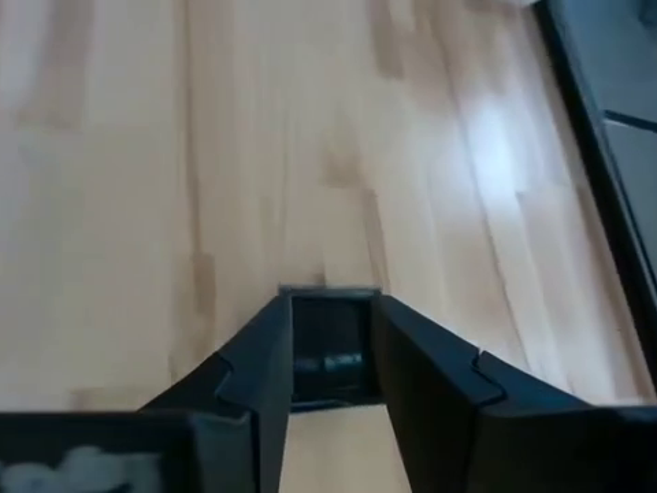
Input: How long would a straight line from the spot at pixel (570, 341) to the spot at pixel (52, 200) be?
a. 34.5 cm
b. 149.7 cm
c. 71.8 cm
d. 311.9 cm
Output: a
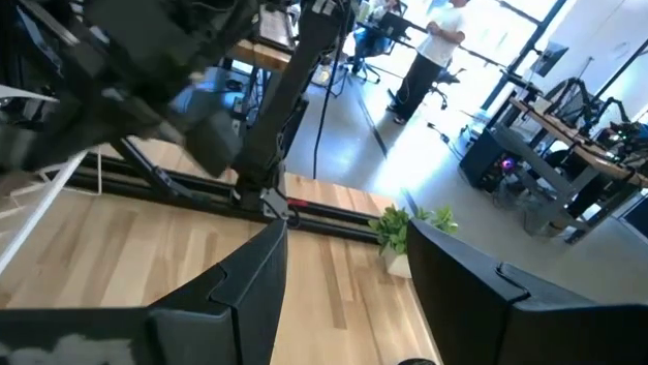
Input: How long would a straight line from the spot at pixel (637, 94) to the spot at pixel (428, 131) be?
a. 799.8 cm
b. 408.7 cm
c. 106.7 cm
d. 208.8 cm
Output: d
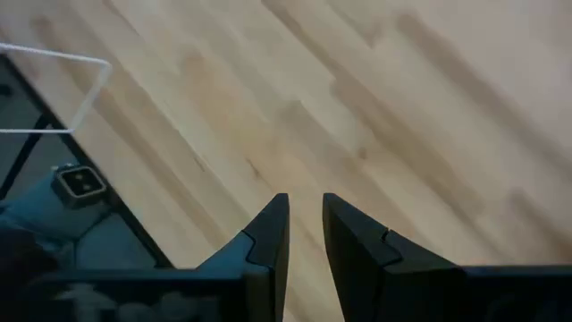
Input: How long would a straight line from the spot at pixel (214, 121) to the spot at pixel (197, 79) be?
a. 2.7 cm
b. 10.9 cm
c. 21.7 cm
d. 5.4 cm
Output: d
